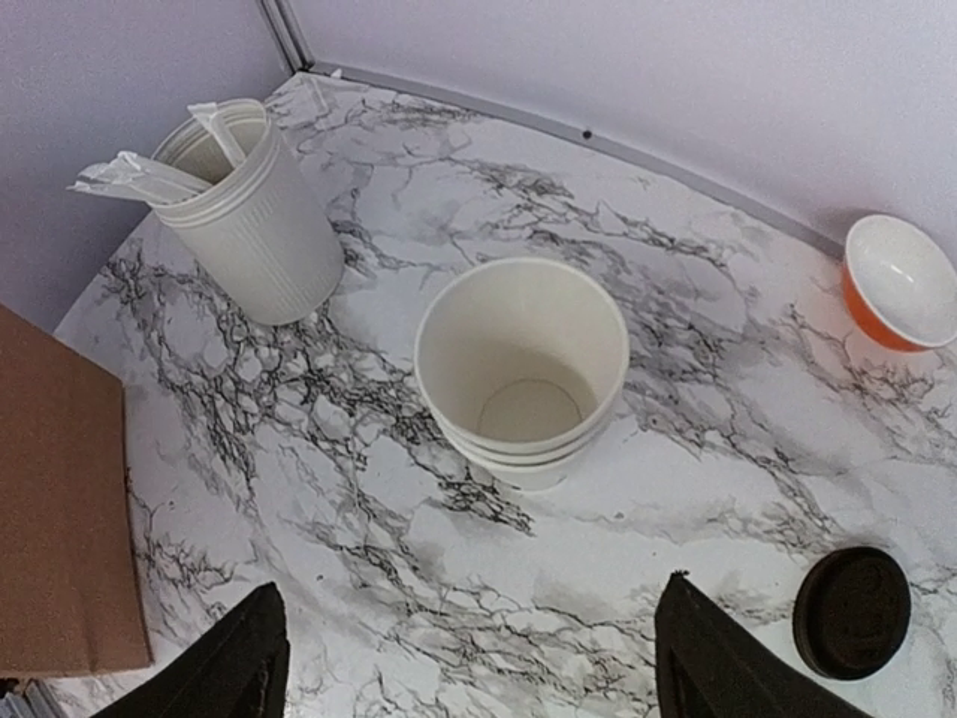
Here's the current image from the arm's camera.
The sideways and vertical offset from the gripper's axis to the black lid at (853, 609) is 23.6 cm to the right and 15.2 cm down.
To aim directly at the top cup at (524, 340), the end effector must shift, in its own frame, down.
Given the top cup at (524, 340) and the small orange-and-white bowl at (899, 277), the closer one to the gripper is the top cup.
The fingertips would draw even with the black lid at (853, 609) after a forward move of 7.3 cm.
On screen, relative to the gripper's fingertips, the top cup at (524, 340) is higher.
